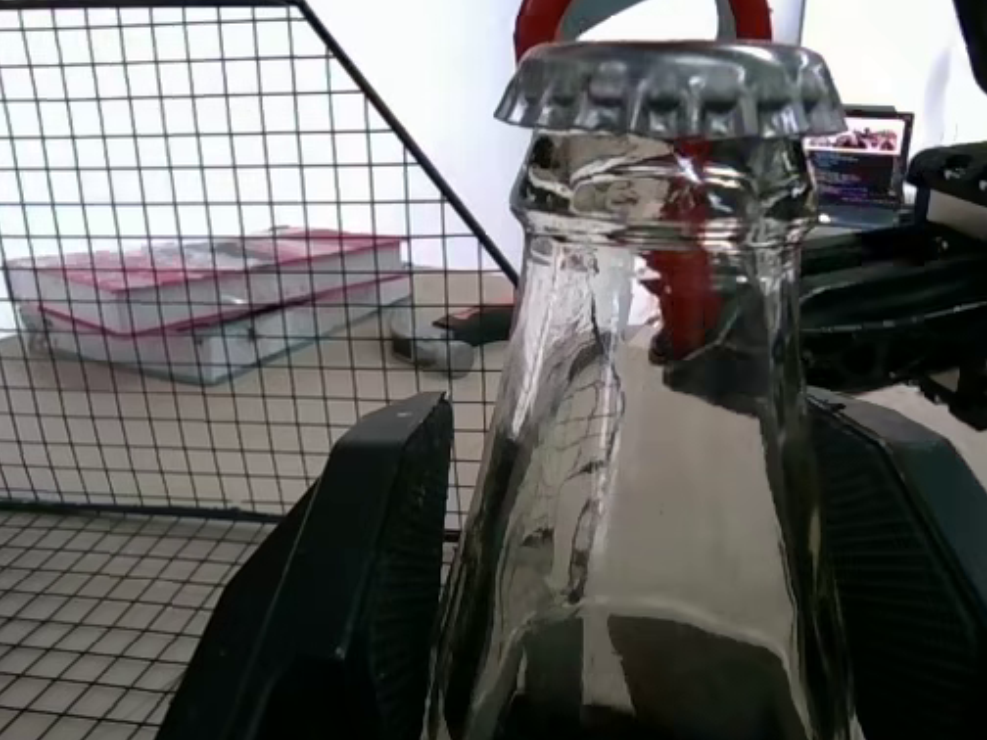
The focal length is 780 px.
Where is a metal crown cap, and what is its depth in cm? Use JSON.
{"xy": [672, 87], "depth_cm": 6.8}
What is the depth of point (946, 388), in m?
0.179
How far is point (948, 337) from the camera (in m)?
0.158
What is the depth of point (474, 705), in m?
0.075
